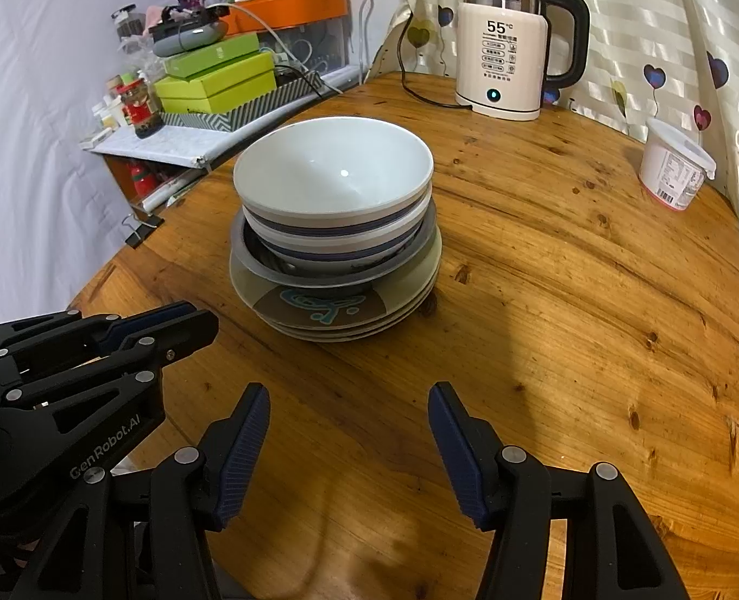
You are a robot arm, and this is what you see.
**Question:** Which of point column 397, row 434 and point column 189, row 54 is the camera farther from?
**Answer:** point column 189, row 54

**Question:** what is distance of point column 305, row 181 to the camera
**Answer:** 20.8 cm

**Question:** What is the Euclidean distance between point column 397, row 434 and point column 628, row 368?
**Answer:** 17.7 cm

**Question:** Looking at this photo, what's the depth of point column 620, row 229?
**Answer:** 27.1 cm

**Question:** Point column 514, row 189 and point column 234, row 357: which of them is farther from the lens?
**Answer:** point column 514, row 189

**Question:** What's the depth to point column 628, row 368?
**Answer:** 18.7 cm

